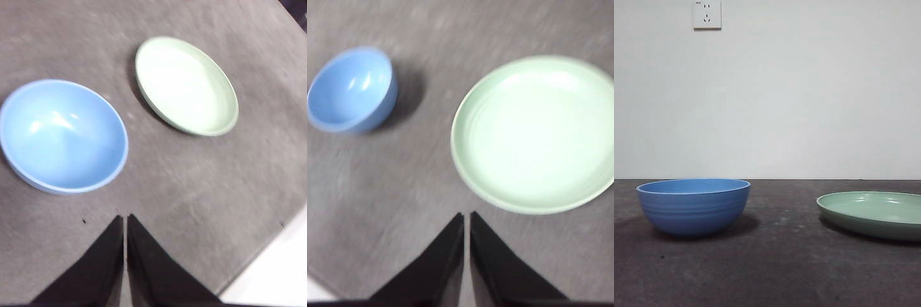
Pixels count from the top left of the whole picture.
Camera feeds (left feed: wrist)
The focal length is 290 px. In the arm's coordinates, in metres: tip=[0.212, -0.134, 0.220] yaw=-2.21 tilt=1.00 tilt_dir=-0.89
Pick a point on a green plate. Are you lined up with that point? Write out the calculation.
Green plate: at (186, 85)
Where the gripper would land, going straight down: (50, 295)
Error right in the picture ~ 0.187 m
Error up in the picture ~ 0.346 m
Picture right, in the arm's axes = (cos(yaw), sin(yaw)) = (cos(-2.21), sin(-2.21)) = (-0.597, -0.803)
Picture up, in the arm's axes = (-sin(yaw), cos(yaw)) = (0.803, -0.597)
Move = error right * picture right + error up * picture up = 0.187 * (-0.597, -0.803) + 0.346 * (0.803, -0.597) = (0.166, -0.357) m
Target = tip + move = (0.212, -0.134) + (0.166, -0.357) = (0.378, -0.491) m
Distance to move = sqrt(0.166**2 + (-0.357)**2) = 0.394 m
Lined up (within 0.02 m)? 0.394 >= 0.02, so no
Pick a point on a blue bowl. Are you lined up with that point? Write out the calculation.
Blue bowl: at (64, 135)
Where the gripper would land, going straight down: (50, 295)
Error right in the picture ~ -0.012 m, ignoring height (the point only appears right of the landing spot because of the viewpoint)
Error up in the picture ~ 0.172 m
Picture right, in the arm's axes = (cos(yaw), sin(yaw)) = (cos(-2.21), sin(-2.21)) = (-0.597, -0.803)
Picture up, in the arm's axes = (-sin(yaw), cos(yaw)) = (0.803, -0.597)
Move = error right * picture right + error up * picture up = -0.012 * (-0.597, -0.803) + 0.172 * (0.803, -0.597) = (0.145, -0.093) m
Target = tip + move = (0.212, -0.134) + (0.145, -0.093) = (0.357, -0.227) m
Distance to move = sqrt(0.145**2 + (-0.093)**2) = 0.172 m
Lined up (within 0.02 m)? 0.172 >= 0.02, so no
